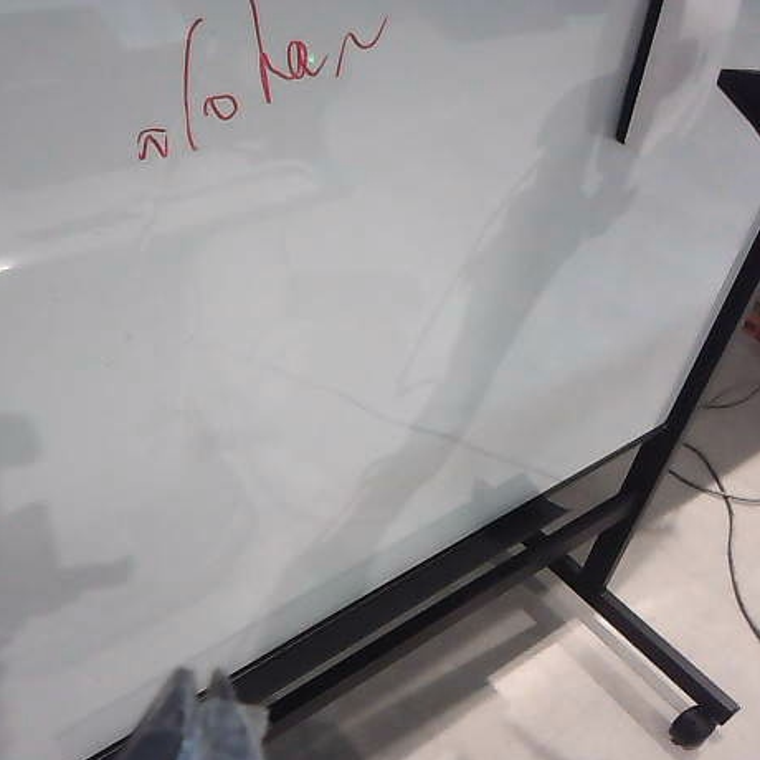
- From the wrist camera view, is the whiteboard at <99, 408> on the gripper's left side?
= yes
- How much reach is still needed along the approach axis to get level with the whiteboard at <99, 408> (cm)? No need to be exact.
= 25
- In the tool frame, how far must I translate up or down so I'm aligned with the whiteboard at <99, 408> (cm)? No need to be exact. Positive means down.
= 10
